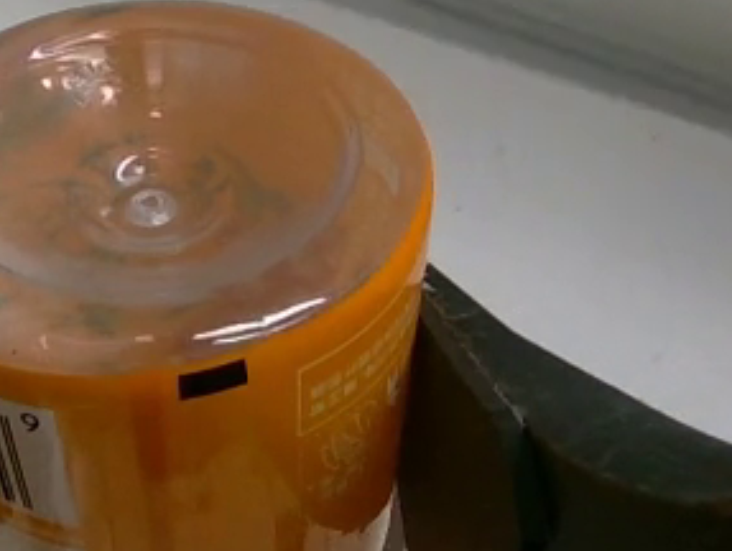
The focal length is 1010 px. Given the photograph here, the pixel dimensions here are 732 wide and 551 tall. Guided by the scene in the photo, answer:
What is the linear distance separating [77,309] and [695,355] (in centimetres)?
64.8

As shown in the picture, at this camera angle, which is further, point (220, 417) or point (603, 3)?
point (603, 3)

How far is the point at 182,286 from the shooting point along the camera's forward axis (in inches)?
3.71

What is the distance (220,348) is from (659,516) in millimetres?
41

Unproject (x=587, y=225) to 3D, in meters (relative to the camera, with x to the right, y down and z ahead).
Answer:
(0.141, -0.034, 0.679)

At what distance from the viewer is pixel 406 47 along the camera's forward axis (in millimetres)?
646

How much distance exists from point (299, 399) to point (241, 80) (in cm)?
4.1

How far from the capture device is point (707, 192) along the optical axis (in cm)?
73.6

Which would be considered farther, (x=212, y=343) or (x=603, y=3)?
(x=603, y=3)

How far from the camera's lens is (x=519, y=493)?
85 mm

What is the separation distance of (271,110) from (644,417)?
0.05 m

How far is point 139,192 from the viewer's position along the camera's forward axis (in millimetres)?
104

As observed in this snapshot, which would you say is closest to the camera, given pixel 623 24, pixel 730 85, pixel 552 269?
pixel 552 269

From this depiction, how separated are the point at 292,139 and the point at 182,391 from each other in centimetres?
3.5

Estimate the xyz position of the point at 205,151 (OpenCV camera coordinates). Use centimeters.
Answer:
(-1.8, -1.4, 10.9)

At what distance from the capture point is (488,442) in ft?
0.30

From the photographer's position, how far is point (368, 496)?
12.2 centimetres

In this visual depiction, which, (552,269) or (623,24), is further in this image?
(623,24)

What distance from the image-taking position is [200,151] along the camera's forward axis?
109 millimetres

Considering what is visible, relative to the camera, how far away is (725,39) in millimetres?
720

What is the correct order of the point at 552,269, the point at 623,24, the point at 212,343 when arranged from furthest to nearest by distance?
1. the point at 623,24
2. the point at 552,269
3. the point at 212,343

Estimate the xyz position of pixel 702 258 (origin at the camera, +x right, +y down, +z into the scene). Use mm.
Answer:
(223, -13, 719)
